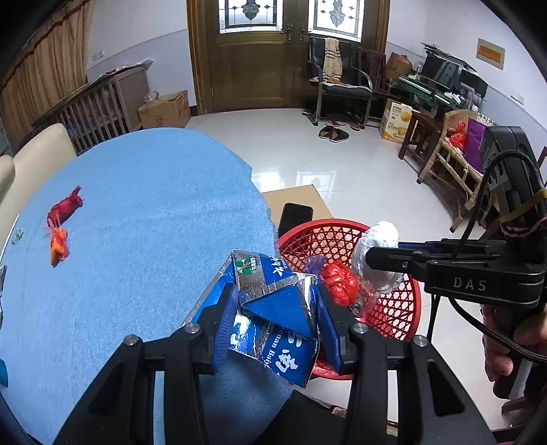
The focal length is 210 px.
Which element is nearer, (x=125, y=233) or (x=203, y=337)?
(x=203, y=337)

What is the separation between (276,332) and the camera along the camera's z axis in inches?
4.22

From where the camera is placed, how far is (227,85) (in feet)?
6.290

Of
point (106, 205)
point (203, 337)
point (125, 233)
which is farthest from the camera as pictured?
point (106, 205)

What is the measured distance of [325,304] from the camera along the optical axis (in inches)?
3.80

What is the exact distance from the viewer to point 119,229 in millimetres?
255

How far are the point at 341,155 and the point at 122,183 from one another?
1.557m

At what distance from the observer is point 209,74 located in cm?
176.4

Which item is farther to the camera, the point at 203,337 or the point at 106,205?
the point at 106,205

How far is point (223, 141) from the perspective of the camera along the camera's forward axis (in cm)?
167.8

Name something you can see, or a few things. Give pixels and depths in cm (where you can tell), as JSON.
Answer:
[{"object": "orange wrapper", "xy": [58, 245]}, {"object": "blue table", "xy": [136, 240], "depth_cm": 24.4}, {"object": "red wrapper", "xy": [64, 207]}, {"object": "crushed blue carton", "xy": [274, 301], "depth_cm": 11.4}]

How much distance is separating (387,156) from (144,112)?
2359 mm

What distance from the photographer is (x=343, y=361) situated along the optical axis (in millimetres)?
63

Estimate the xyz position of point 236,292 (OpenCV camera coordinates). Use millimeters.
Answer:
(-21, 33, 119)

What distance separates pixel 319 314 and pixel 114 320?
224mm

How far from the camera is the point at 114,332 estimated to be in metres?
0.166

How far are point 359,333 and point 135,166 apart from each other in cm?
47.7

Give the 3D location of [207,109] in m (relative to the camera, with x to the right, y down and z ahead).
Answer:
(-0.773, -1.493, 2.095)
